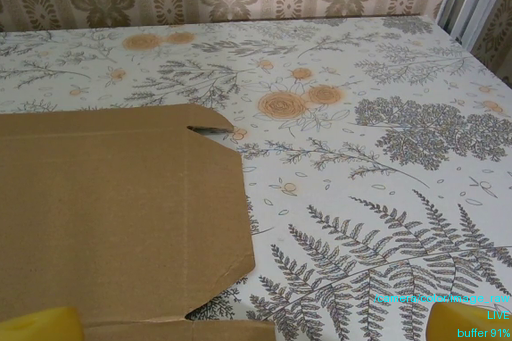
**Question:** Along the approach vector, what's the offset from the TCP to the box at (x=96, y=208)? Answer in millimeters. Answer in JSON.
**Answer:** {"result_mm": 113}

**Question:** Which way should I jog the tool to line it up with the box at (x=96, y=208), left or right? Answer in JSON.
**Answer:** {"result": "left"}

